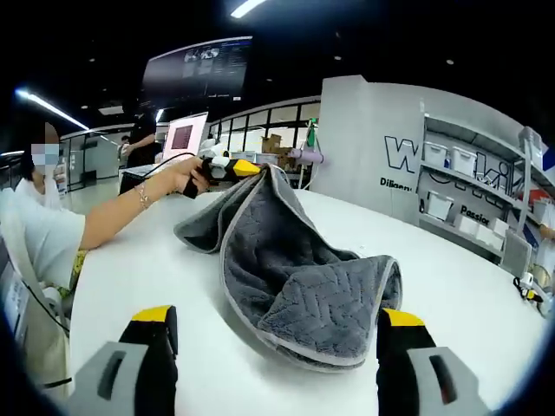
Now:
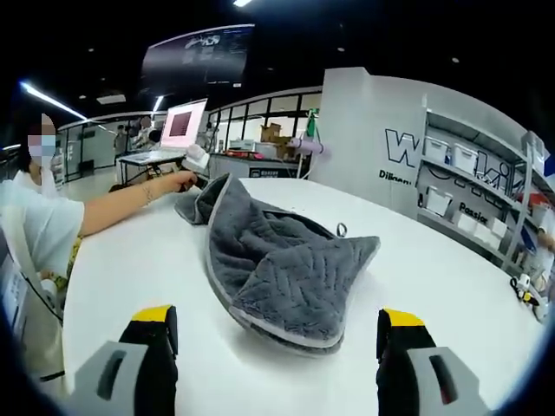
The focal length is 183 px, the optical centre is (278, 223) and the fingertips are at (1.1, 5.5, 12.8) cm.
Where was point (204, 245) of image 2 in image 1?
[217, 264]
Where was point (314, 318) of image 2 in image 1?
[342, 337]
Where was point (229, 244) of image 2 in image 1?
[245, 263]
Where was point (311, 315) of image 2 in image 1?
[340, 334]
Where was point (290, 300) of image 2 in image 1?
[319, 321]
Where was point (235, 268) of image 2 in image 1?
[251, 286]
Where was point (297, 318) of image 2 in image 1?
[327, 339]
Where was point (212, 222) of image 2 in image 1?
[226, 240]
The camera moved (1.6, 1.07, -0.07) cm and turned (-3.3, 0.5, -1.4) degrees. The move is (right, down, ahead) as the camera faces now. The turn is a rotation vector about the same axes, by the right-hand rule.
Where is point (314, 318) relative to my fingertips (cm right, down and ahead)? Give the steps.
Match in image 1: (342, 337)
Lens distortion: too large to triangulate
Depth by eye: about 14.5 cm
Right of the camera: about 3.2 cm
Down from the camera: about 8.5 cm
From the fingertips = (right, down, depth) - fingertips = (3.2, 8.5, 14.5) - (1.1, 5.5, 12.8) = (2.1, 3.0, 1.7) cm
Between the fingers? no
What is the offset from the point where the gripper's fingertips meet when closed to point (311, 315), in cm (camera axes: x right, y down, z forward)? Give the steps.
Match in image 1: (340, 334)
Lens distortion: too large to triangulate
Depth by eye: about 14.7 cm
Right of the camera: about 3.0 cm
Down from the camera: about 8.2 cm
From the fingertips = (right, down, depth) - fingertips = (3.0, 8.2, 14.7) - (1.1, 5.5, 12.8) = (1.9, 2.7, 1.9) cm
Between the fingers? no
